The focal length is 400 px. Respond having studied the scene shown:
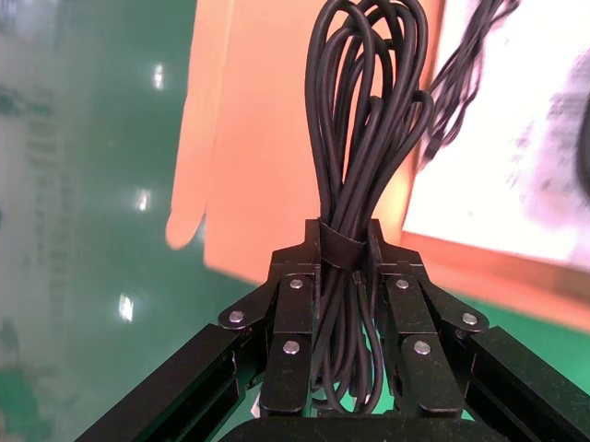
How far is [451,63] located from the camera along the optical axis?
0.278 m

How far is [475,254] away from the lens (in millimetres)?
269

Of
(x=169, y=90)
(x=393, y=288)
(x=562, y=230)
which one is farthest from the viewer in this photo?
(x=169, y=90)

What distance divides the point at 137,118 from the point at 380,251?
1.714 ft

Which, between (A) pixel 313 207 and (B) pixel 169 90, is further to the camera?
(B) pixel 169 90

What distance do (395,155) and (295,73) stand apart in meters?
0.254

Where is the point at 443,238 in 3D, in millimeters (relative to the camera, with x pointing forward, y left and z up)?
(283, -108, -13)

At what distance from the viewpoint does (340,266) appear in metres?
0.156

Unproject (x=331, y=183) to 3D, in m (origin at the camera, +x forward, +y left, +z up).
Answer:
(0.156, -0.014, 0.015)

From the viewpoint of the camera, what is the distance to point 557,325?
0.781 ft

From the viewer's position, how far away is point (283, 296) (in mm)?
115

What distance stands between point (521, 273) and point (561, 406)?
197mm

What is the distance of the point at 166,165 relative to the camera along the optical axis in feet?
1.725

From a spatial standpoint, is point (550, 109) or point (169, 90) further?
point (169, 90)

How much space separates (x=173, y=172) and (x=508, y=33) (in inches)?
15.60

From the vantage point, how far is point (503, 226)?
25.7 cm

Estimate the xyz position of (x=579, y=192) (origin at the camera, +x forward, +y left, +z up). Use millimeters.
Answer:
(229, -171, 17)

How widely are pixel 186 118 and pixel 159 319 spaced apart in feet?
0.862

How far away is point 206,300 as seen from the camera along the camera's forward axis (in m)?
0.471

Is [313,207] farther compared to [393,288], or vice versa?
[313,207]

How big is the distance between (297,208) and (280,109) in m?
0.098

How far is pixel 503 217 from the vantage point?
0.257 m

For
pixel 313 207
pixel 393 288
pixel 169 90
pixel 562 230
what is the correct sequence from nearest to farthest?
pixel 393 288 → pixel 562 230 → pixel 313 207 → pixel 169 90
